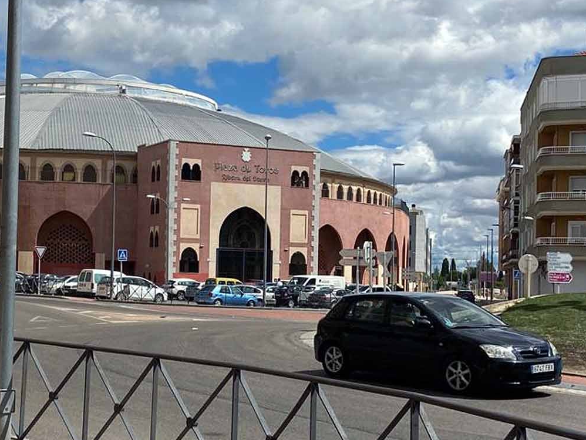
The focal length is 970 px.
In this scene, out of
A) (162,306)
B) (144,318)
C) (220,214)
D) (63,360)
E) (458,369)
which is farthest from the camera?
(220,214)

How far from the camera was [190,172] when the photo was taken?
77475 millimetres

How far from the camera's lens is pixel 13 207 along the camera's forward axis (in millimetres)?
9327

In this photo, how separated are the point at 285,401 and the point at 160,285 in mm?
65419

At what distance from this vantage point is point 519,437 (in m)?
4.74

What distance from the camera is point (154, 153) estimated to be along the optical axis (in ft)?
262

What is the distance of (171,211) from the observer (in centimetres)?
7552

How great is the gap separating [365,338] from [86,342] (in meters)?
9.05

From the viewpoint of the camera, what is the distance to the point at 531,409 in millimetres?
13186

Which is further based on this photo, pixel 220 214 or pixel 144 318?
pixel 220 214

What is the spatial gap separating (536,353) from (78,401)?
24.9ft

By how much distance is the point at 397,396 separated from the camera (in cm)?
584

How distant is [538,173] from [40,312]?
34.5 meters

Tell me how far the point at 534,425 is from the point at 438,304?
10.6 metres

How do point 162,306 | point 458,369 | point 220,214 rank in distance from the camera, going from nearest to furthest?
point 458,369, point 162,306, point 220,214

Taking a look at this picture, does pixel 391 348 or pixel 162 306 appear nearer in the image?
pixel 391 348

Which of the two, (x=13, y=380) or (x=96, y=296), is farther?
(x=96, y=296)

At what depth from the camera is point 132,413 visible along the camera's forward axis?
8762 mm

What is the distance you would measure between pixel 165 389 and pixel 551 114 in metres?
53.8

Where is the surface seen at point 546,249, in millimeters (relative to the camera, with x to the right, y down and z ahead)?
(15593, 1863, 59966)

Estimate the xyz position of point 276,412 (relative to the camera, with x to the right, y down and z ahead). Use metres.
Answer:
(-0.13, 1.49, 7.45)

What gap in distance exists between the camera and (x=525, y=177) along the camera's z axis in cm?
7217

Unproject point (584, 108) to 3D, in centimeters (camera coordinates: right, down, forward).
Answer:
(1712, -649, 5773)
